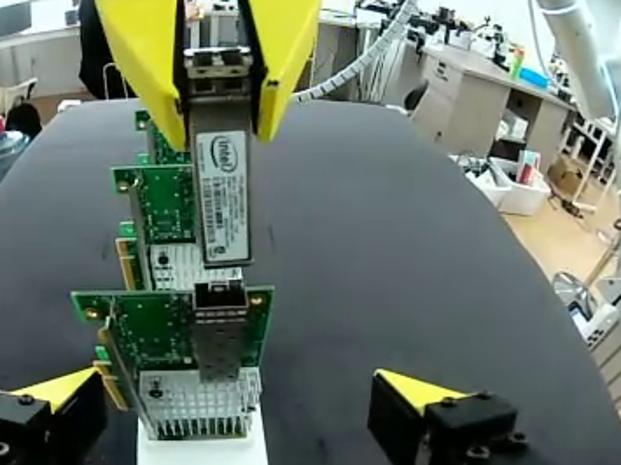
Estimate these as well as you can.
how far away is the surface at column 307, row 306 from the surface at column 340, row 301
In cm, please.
3.1 centimetres
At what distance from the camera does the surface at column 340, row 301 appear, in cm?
31.6 centimetres
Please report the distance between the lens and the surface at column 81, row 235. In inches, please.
12.4 inches
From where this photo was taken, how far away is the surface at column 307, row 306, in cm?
30.4 centimetres
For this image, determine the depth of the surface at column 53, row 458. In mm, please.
56 millimetres
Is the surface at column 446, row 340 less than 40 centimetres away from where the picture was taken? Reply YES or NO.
YES
